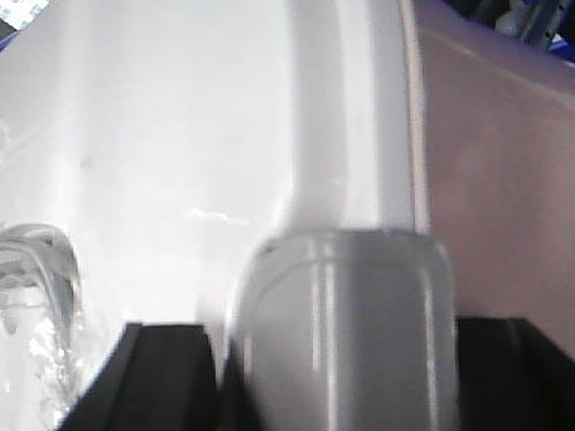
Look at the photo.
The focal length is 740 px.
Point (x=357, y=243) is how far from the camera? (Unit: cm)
10 centimeters

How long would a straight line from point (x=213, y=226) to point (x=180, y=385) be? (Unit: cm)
4 centimeters

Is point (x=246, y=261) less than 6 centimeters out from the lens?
No

